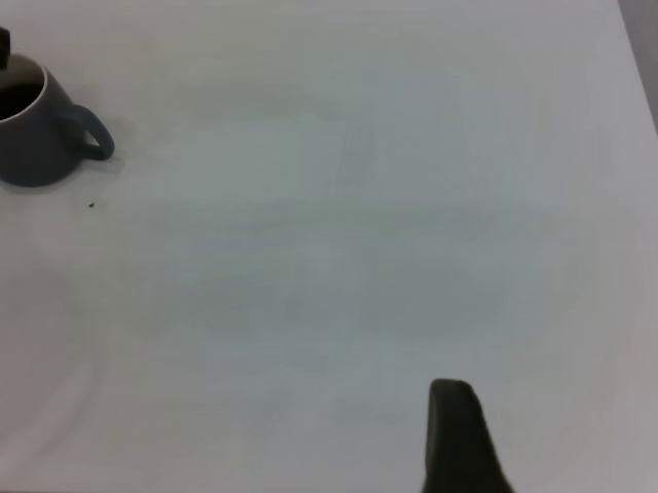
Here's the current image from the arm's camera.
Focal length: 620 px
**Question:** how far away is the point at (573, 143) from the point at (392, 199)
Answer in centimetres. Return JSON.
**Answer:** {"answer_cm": 18.5}

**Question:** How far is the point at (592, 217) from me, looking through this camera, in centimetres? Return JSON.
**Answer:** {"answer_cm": 55.5}

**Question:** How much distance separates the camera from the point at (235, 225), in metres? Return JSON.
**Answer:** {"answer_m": 0.549}

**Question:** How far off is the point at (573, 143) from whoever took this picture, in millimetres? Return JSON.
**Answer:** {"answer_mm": 595}

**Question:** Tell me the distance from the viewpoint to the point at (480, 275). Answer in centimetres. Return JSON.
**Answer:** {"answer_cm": 52.6}

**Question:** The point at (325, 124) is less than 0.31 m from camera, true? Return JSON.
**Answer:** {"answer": false}

